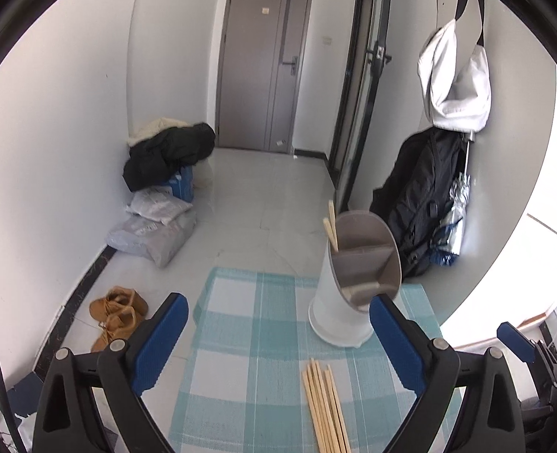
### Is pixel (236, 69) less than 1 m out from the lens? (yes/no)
No.

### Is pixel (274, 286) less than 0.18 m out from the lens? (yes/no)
No.

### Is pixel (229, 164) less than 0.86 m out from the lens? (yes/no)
No.

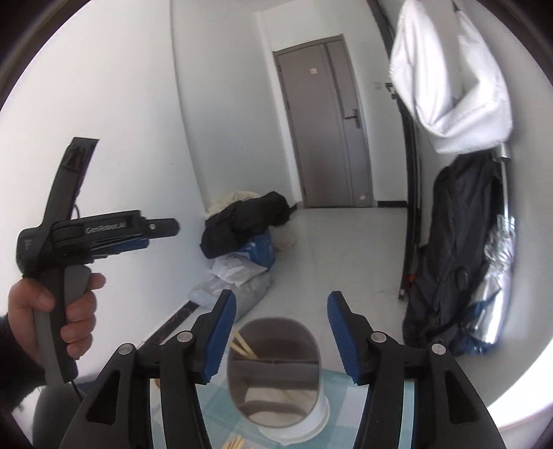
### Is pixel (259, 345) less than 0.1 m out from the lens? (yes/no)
No.

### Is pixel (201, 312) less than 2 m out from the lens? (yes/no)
Yes.

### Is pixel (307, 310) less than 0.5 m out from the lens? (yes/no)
No.

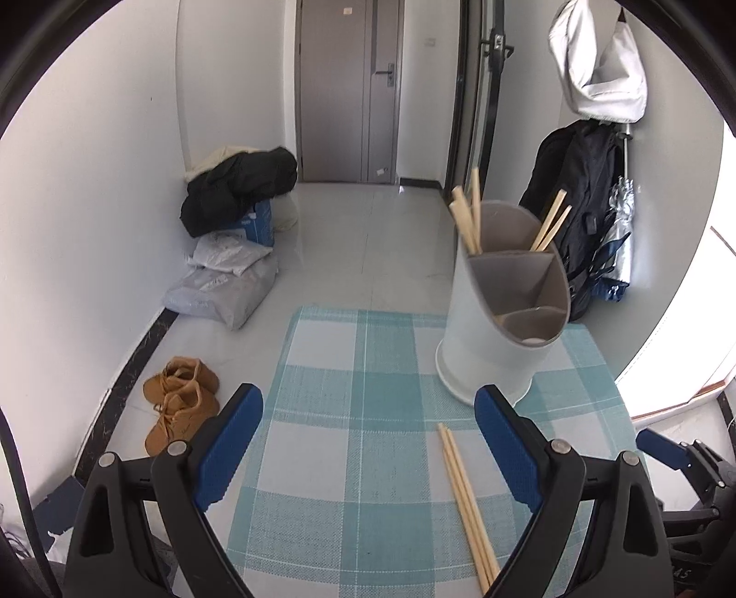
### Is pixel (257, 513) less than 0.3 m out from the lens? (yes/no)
Yes.

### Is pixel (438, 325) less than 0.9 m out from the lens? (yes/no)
Yes.

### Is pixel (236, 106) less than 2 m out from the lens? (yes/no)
Yes.

